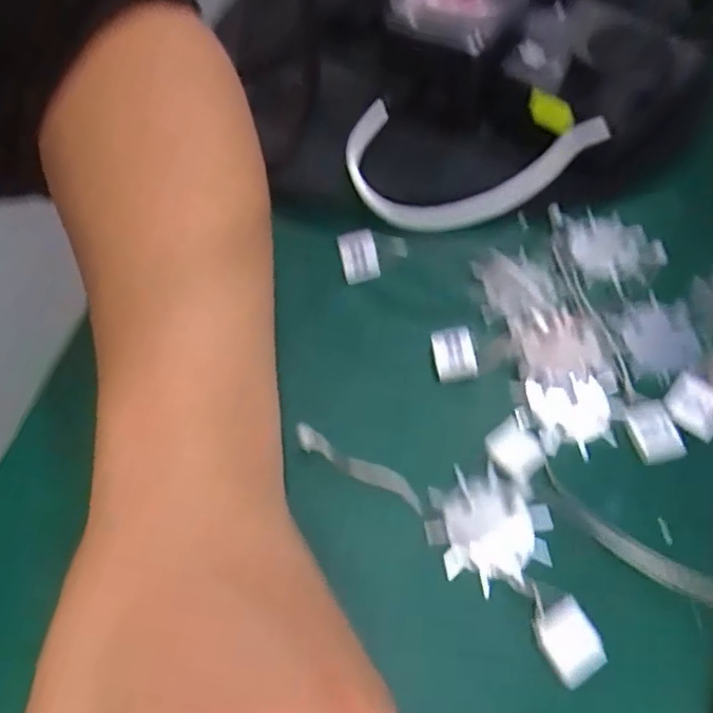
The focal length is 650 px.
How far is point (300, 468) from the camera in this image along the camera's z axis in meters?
0.230

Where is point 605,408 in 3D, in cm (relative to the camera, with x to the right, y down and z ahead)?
(9.4, 2.0, 24.4)

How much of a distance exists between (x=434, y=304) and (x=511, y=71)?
0.415 feet

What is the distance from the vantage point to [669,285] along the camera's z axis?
27.5 cm

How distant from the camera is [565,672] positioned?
197 mm

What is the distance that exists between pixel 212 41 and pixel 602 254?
0.194 meters

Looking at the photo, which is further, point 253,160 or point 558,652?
point 253,160

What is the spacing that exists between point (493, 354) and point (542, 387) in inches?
0.90

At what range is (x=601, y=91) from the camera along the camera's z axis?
30.0 cm

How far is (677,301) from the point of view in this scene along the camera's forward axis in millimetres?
271

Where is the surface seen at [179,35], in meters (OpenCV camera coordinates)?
(-0.072, -0.131, 0.264)

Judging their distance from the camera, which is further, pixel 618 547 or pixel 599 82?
pixel 599 82

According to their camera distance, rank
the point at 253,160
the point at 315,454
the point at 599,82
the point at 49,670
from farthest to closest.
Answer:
the point at 599,82
the point at 253,160
the point at 315,454
the point at 49,670

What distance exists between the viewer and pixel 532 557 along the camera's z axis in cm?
21.1

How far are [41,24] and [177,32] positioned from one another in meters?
0.057

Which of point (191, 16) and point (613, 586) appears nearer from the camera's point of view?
point (613, 586)

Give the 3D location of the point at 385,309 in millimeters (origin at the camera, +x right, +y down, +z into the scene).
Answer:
(12, -20, 279)

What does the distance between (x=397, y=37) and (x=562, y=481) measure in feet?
0.717

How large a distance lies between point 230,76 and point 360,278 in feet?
0.342

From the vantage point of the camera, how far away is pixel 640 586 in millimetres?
199

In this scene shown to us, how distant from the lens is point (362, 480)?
0.229m

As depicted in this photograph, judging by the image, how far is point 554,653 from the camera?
19.7 centimetres

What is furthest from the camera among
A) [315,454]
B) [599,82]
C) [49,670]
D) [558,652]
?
[599,82]
